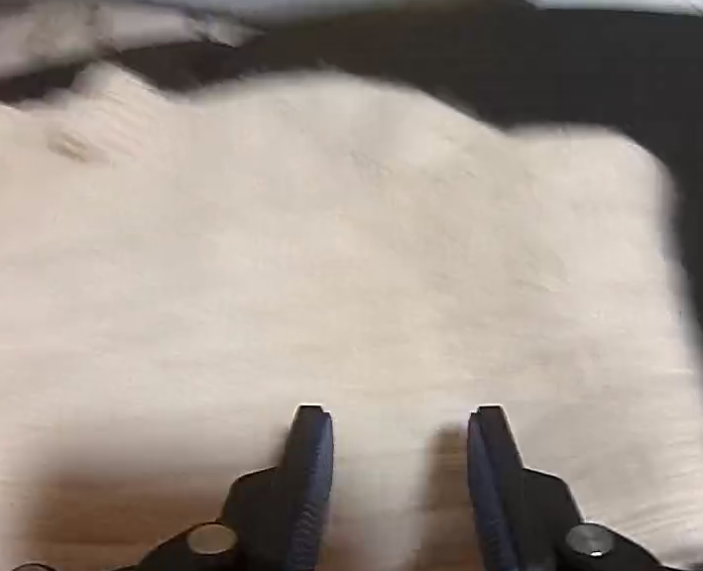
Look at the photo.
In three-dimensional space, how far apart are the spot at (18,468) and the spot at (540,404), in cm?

14.0 centimeters

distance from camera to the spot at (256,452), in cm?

14.3 centimeters

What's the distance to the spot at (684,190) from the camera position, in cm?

22.5 centimeters

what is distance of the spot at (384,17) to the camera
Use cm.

34.3 centimeters

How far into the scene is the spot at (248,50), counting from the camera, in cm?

33.7 centimeters

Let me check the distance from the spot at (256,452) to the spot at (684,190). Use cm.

19.7 centimeters

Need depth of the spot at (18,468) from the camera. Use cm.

14.6 centimeters

